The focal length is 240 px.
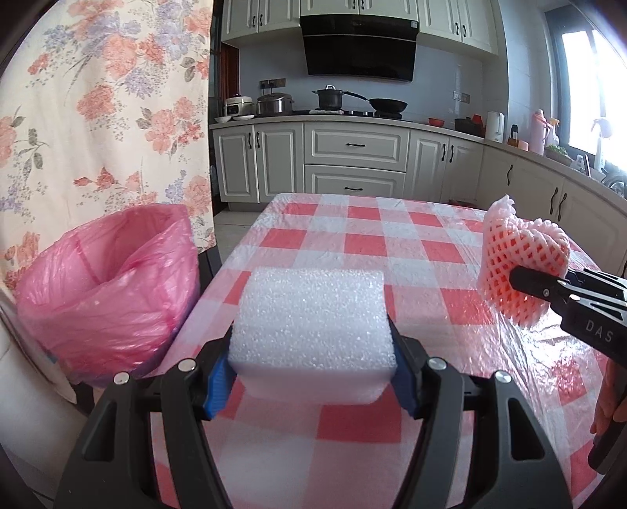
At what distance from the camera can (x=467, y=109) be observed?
5.127ft

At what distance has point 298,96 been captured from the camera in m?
1.842

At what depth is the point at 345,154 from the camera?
1.584 m

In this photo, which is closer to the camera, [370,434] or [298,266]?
[370,434]

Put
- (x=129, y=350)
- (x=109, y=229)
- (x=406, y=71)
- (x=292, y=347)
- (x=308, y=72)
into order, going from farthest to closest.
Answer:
(x=308, y=72), (x=406, y=71), (x=109, y=229), (x=129, y=350), (x=292, y=347)

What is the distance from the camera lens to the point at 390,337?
89 mm

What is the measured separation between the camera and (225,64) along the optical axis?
1.678m

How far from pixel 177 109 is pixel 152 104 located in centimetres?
9.7

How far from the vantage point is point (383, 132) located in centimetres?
144.6

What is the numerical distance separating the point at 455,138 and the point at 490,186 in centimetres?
41.3

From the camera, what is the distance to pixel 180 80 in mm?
430

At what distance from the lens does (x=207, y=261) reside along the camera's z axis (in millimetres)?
710

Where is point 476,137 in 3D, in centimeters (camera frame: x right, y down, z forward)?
(115.9, -85.0, 125.8)

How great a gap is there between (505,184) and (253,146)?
1.776m

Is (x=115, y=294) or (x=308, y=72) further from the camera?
(x=308, y=72)

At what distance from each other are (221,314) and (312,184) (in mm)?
1651

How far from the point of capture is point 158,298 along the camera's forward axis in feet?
0.546

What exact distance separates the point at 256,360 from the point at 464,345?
0.190 metres

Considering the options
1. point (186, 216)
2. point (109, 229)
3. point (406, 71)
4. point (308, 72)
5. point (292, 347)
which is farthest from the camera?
point (308, 72)

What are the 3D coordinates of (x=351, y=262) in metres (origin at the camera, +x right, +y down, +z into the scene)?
(0.047, 0.007, 0.290)

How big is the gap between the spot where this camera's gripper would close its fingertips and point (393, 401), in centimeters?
9.2

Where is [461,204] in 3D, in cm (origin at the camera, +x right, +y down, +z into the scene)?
(104.9, -37.0, 144.5)

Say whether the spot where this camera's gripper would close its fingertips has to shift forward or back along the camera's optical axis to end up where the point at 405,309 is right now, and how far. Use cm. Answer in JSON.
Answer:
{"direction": "forward", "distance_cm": 9.2}

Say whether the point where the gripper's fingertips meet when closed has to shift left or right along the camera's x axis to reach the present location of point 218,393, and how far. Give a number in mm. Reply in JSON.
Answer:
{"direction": "left", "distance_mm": 32}

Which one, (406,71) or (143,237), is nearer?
(143,237)

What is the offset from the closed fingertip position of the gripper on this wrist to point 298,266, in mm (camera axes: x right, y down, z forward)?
(-16, -25, 155)

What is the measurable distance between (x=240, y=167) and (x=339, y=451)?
1.968 meters
